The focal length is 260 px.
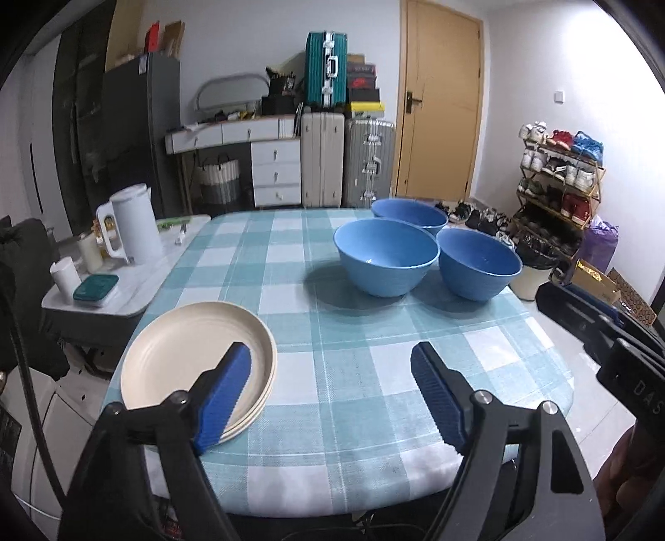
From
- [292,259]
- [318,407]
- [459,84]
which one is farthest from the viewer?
[459,84]

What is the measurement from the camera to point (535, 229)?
1273mm

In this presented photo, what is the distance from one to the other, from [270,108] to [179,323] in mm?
1573

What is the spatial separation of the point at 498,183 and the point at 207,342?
98.35 inches

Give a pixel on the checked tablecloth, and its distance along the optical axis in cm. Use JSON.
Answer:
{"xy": [353, 366], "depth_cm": 28.4}

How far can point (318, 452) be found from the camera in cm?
19.7

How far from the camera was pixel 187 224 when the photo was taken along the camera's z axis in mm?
805

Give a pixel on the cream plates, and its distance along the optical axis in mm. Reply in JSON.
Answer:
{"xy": [195, 358], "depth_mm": 261}

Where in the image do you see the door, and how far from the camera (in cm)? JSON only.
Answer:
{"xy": [441, 108], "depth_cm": 176.5}

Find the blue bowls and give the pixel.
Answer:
[387,262]

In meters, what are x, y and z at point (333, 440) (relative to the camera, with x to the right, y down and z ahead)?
(0.003, 0.155, 0.209)

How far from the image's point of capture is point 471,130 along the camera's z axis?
188.7 cm

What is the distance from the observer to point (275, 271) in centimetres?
43.7

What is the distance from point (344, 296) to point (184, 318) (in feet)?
0.768

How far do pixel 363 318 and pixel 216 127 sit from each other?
5.259 ft

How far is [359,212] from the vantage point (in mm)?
680

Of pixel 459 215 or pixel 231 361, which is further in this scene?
pixel 459 215

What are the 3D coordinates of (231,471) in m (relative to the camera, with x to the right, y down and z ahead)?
(-0.090, 0.177, 0.170)

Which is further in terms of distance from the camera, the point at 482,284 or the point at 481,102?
the point at 481,102

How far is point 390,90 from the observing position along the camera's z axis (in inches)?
65.13

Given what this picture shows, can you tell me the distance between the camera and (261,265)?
1.482ft
